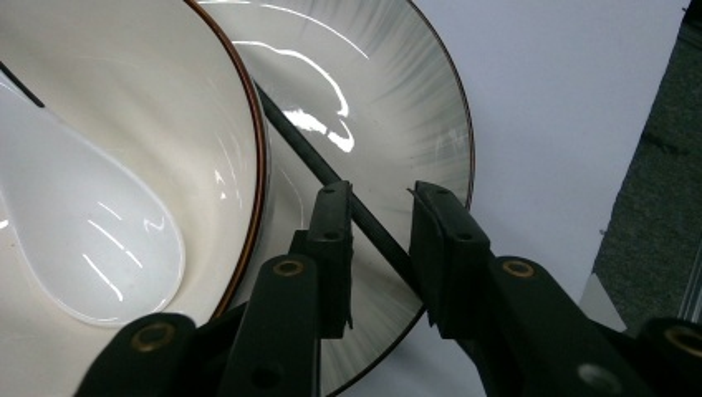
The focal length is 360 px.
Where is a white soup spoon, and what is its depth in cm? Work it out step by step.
Position in the image: (90, 240)
Edges: (26, 261), (110, 160)
Span in pixels = sqrt((110 - 26)**2 + (261 - 160)**2) = 131 px
Physical span ~ 3.9 cm
Depth = focal length * physical span / span in pixels = 360 * 3.9 / 131 = 10.7 cm
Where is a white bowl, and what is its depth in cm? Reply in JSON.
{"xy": [125, 100], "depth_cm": 12.2}
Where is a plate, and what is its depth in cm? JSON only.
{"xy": [398, 100], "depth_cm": 13.7}
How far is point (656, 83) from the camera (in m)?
0.162
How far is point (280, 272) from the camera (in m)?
0.070
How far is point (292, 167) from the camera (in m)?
0.139
